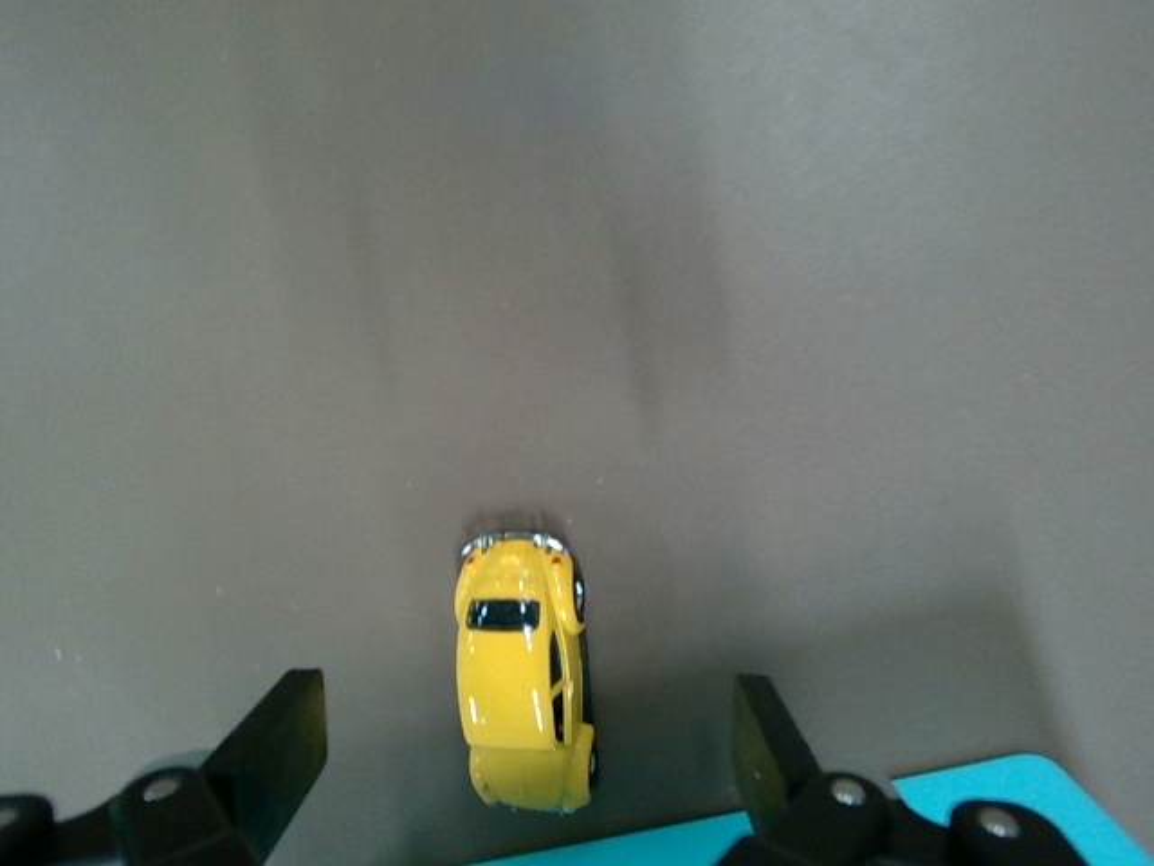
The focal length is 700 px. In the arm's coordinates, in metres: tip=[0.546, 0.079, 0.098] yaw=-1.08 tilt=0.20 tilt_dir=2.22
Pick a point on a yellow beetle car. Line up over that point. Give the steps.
Yellow beetle car: at (518, 605)
Where the gripper would land: (603, 554)
Error right in the image ≈ -0.027 m
Error up in the image ≈ -0.012 m
Image right, in the arm's axes = (cos(yaw), sin(yaw)) = (cos(-1.08), sin(-1.08)) = (0.471, -0.882)
Image up, in the arm's axes = (-sin(yaw), cos(yaw)) = (0.882, 0.471)
Move = error right * image right + error up * image up = -0.027 * (0.471, -0.882) + (-0.012) * (0.882, 0.471) = (-0.023, 0.018) m
Goal = tip + move = (0.546, 0.079) + (-0.023, 0.018) = (0.523, 0.097) m
Distance to move = sqrt((-0.023)^2 + 0.018^2) = 0.029 m
Lined up already (within 0.02 m)? 0.029 >= 0.02, so no
